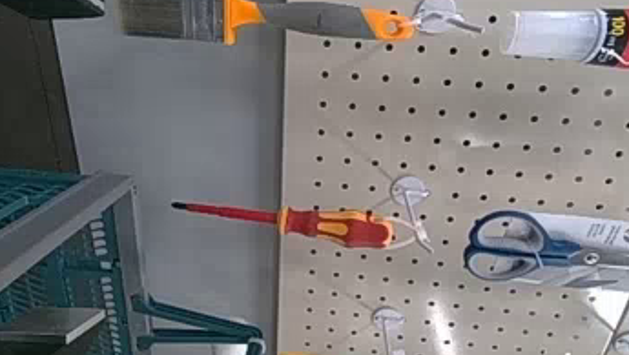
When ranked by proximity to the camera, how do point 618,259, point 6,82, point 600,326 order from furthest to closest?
point 600,326 → point 6,82 → point 618,259

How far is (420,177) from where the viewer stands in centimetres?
41.6

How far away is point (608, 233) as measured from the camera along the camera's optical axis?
0.335 m

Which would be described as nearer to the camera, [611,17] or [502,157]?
[611,17]

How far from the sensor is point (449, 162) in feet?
1.339

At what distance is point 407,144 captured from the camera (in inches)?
15.88

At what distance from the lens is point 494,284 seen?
0.464 meters

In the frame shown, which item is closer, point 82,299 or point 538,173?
point 82,299

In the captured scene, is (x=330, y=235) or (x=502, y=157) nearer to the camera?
(x=330, y=235)

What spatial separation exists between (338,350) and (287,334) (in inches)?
2.76

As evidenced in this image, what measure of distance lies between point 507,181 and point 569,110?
8.6 centimetres

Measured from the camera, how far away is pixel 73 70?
1.403 feet

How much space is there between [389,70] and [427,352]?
0.361 metres

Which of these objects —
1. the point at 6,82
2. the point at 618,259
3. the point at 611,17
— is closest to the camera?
the point at 611,17

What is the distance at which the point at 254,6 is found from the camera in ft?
0.972

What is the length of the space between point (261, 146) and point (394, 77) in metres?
0.165

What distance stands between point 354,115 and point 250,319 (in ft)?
1.098

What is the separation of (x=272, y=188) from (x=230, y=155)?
0.062 meters

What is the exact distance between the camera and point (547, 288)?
1.513 ft

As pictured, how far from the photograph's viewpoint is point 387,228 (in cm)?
34.8

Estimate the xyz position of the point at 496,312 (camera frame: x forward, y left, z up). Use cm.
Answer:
(47.9, -21.5, -16.0)

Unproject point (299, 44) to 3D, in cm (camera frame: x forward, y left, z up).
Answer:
(37.2, 1.4, 12.7)

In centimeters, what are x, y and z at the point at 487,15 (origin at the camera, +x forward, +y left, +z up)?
(34.8, -15.1, 14.3)
